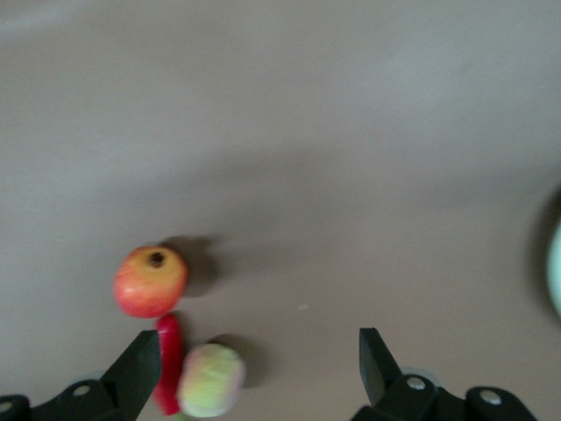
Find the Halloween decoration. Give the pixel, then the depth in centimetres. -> I don't see any Halloween decoration in this image.
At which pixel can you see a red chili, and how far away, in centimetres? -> (169, 350), 42 centimetres
